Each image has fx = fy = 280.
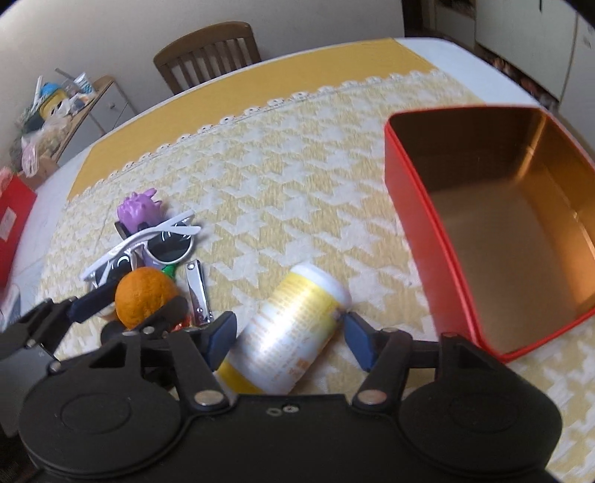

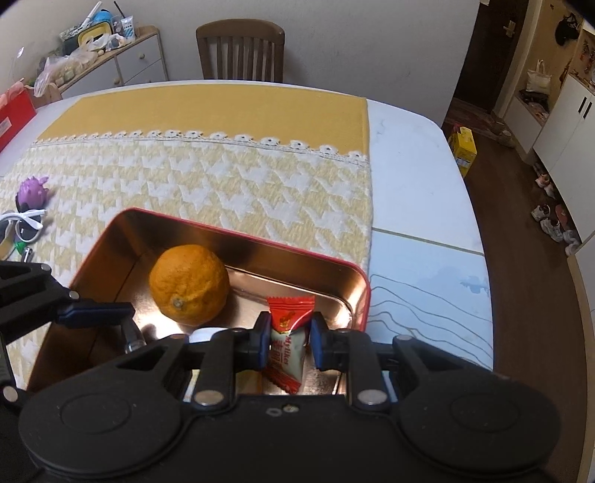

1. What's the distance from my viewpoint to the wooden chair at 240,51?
approx. 881 mm
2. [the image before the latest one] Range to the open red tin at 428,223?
approx. 142 mm
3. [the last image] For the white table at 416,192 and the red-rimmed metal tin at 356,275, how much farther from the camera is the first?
approx. 125 mm
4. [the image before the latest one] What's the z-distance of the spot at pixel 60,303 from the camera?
approx. 149 mm
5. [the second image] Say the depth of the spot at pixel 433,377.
approx. 60 mm
